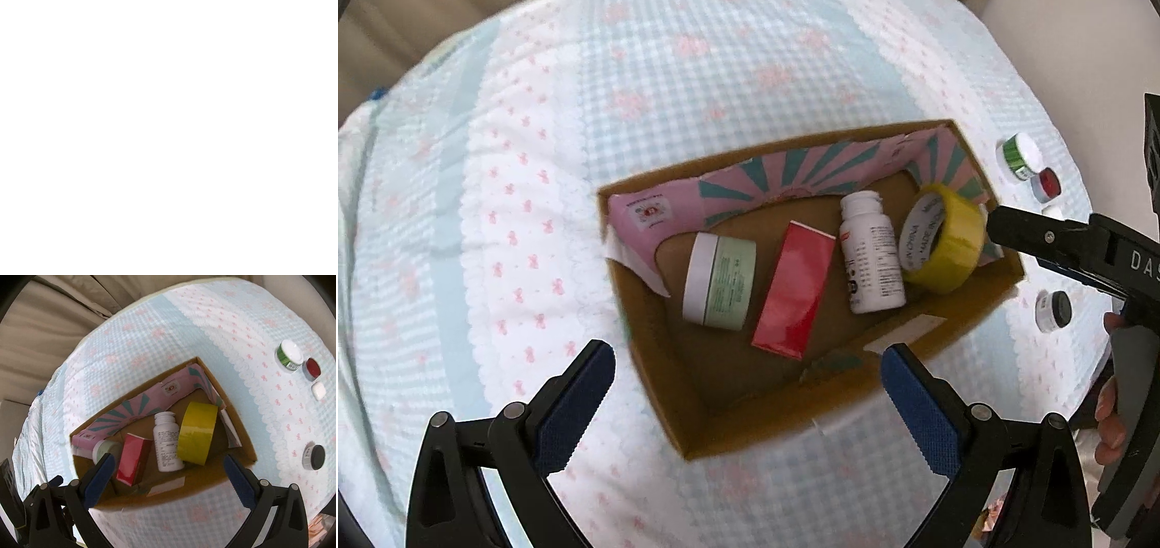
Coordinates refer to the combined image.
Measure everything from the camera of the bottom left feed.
<question>Teleop here, how wide is the yellow tape roll at x=197, y=433 so I can set the jaws? Answer in cm. Number only.</question>
<answer>4.1</answer>
<question>distance the yellow tape roll at x=197, y=433 and the white pill bottle at x=166, y=440
Answer in cm. Number only.</question>
<answer>7.2</answer>
<question>Next: overall length of the yellow tape roll at x=197, y=433. Answer in cm. Number only.</question>
<answer>8.5</answer>
<question>How do the cardboard box at x=241, y=426 and the white pill bottle at x=166, y=440 compare, which is closer to the camera?</question>
<answer>cardboard box</answer>
<question>Estimate depth: the yellow tape roll at x=197, y=433. Answer in cm. Number only.</question>
<answer>15.6</answer>
